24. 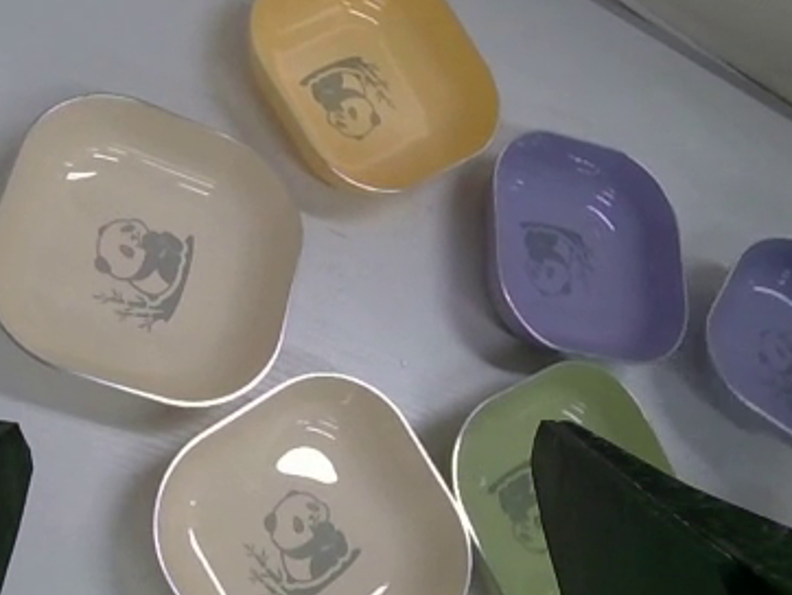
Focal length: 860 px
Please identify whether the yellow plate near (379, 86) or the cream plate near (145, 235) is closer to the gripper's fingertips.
the cream plate
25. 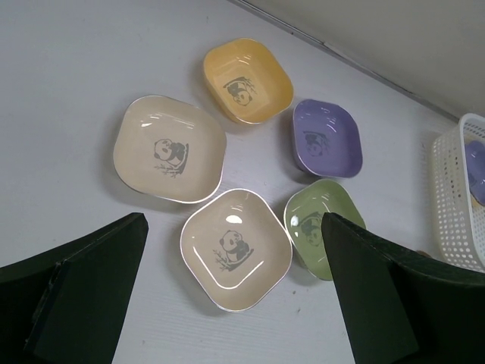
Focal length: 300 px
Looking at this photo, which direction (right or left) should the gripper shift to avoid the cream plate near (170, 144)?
right
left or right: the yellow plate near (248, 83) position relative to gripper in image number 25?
right
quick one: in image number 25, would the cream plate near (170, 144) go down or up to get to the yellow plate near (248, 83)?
up
